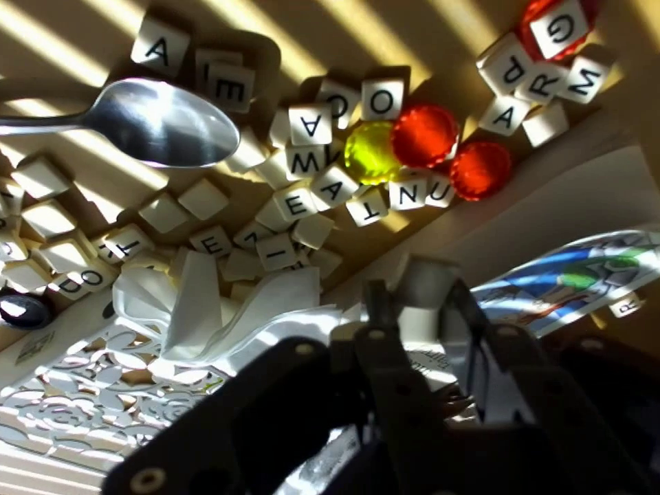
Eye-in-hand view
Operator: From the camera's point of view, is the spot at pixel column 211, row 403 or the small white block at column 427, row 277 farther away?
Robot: The small white block at column 427, row 277
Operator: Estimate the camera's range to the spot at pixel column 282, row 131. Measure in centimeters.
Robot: Approx. 23.2 centimeters
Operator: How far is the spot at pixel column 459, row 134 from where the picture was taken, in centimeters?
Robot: Approx. 24.9 centimeters
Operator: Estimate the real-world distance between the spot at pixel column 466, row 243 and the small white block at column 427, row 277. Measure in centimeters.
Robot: Approx. 11.2 centimeters
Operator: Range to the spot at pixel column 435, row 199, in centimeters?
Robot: Approx. 27.1 centimeters
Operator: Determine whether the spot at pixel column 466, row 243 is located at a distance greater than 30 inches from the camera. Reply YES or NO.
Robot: NO
